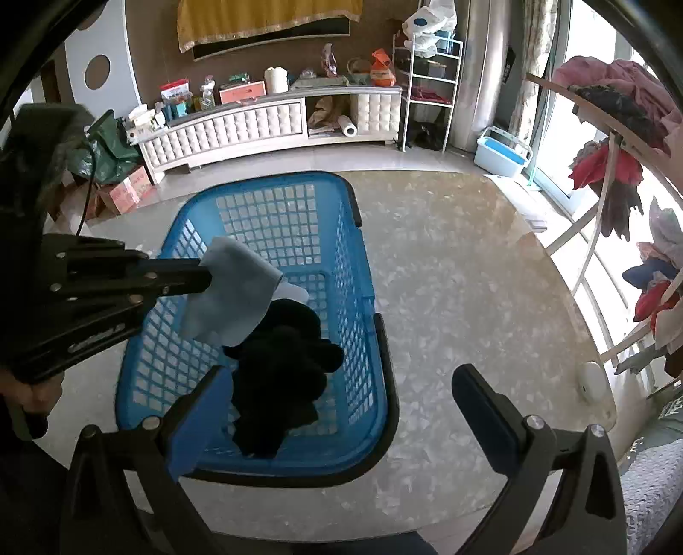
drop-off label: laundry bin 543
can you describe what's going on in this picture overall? it's a bright living room seen from a gripper's camera, with laundry being handled at a table. there's a low cabinet covered in odds and ends at the back, and clothes hang on a rack by the window.
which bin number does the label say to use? the label says bin 543.
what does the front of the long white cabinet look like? it has a padded, tufted look with a grid of little diamonds or squares.
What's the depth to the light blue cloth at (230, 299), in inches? 6.7
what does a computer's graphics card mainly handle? rendering images for the display
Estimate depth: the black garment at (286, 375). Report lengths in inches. 6.3
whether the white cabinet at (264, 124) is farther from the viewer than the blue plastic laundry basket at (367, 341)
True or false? True
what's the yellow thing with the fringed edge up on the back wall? it's a yellow cloth cover draped over what looks like a tv.
